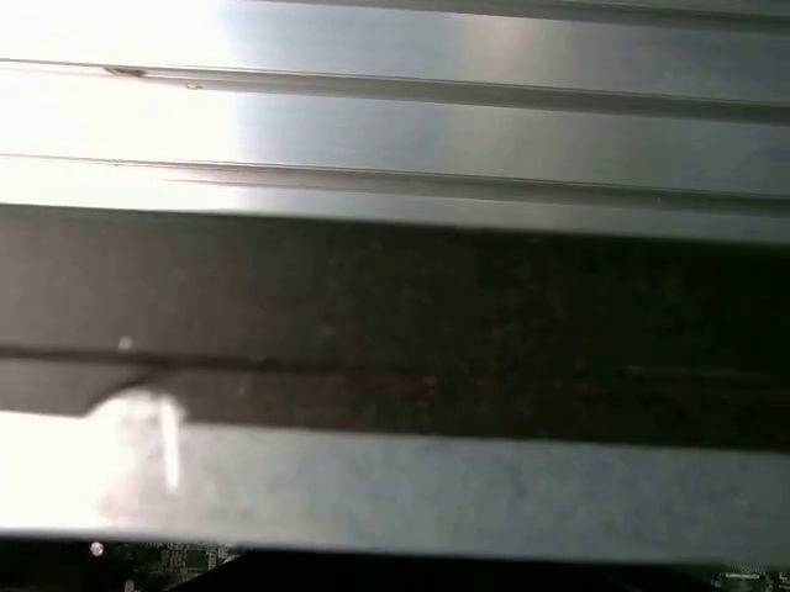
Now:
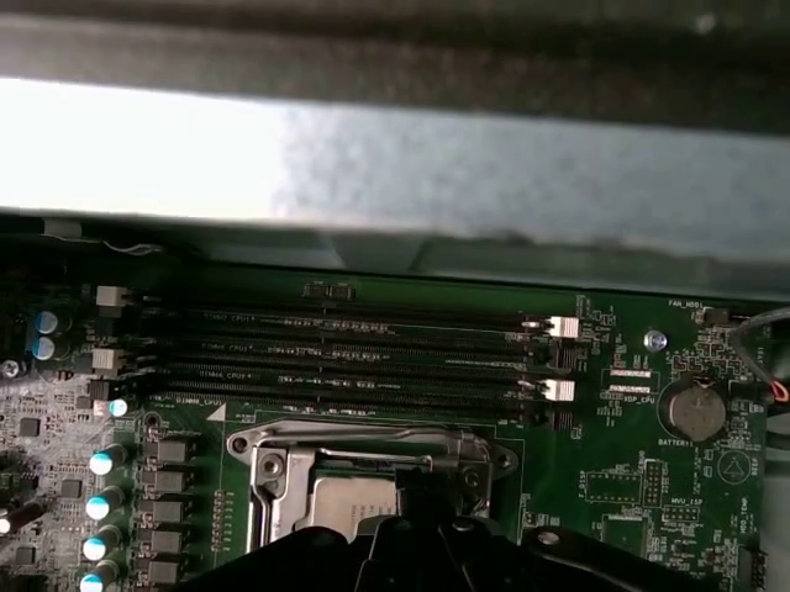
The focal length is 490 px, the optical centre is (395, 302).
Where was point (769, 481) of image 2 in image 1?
out of view
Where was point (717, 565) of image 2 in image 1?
out of view
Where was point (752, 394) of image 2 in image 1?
out of view
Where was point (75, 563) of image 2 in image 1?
out of view
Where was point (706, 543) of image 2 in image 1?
out of view
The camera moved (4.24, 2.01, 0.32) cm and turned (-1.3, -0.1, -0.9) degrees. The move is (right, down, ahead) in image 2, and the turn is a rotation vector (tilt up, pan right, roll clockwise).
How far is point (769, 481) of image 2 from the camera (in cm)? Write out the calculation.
Match in image 1: out of view, so can't triangulate
Depth by eye ≈ 19.1 cm
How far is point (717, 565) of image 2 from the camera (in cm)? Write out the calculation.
Match in image 1: out of view, so can't triangulate
Depth by eye ≈ 17.6 cm
